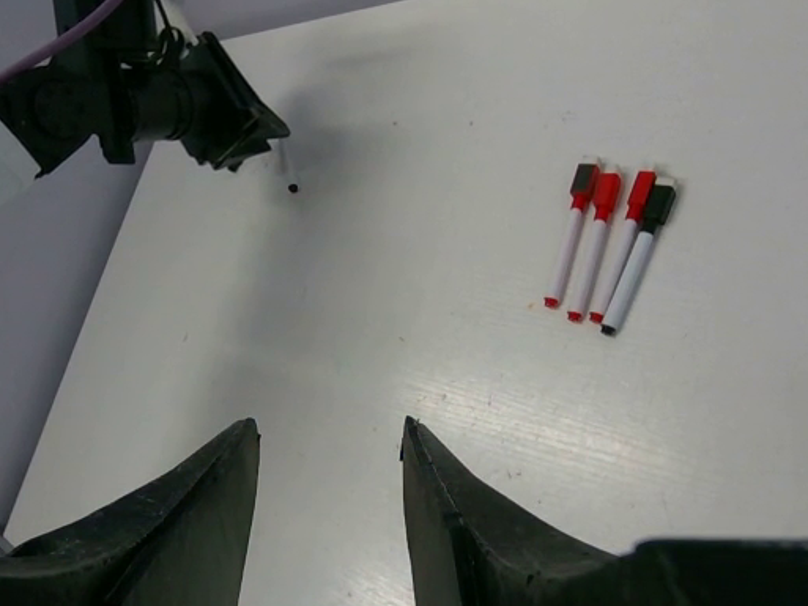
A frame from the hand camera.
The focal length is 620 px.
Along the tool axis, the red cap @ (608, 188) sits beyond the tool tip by 283 mm.
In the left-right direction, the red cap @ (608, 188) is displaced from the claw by 182 mm to the right.
